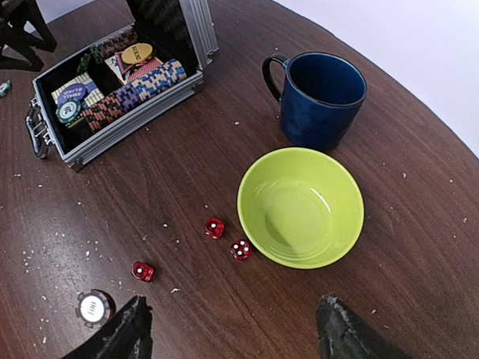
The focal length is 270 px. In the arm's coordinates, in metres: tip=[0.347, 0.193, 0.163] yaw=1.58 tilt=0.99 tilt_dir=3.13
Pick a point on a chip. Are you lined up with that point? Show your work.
Chip: at (96, 306)
Going straight down, the gripper lands at: (230, 317)
Error right in the image ≈ -0.129 m
Error up in the image ≈ 0.000 m
Image right, in the arm's axes = (cos(yaw), sin(yaw)) = (cos(1.58), sin(1.58)) = (-0.009, 1.000)
Image up, in the arm's axes = (-sin(yaw), cos(yaw)) = (-1.000, -0.009)
Move = error right × image right + error up × image up = -0.129 × (-0.009, 1.000) + 0.000 × (-1.000, -0.009) = (0.001, -0.129) m
Target = tip + move = (0.347, 0.193) + (0.001, -0.129) = (0.348, 0.064) m
Length of the move = √(0.001² + (-0.129)²) = 0.129 m
Lined up (within 0.02 m)? 0.129 ≥ 0.02, so no
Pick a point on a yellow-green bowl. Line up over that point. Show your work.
Yellow-green bowl: at (301, 209)
Going straight down, the gripper lands at: (230, 317)
Error right in the image ≈ 0.071 m
Error up in the image ≈ 0.100 m
Image right, in the arm's axes = (cos(yaw), sin(yaw)) = (cos(1.58), sin(1.58)) = (-0.009, 1.000)
Image up, in the arm's axes = (-sin(yaw), cos(yaw)) = (-1.000, -0.009)
Move = error right × image right + error up × image up = 0.071 × (-0.009, 1.000) + 0.100 × (-1.000, -0.009) = (-0.101, 0.070) m
Target = tip + move = (0.347, 0.193) + (-0.101, 0.070) = (0.246, 0.263) m
Length of the move = √((-0.101)² + 0.070²) = 0.123 m
Lined up before the move (within 0.02 m)? 0.123 ≥ 0.02, so no
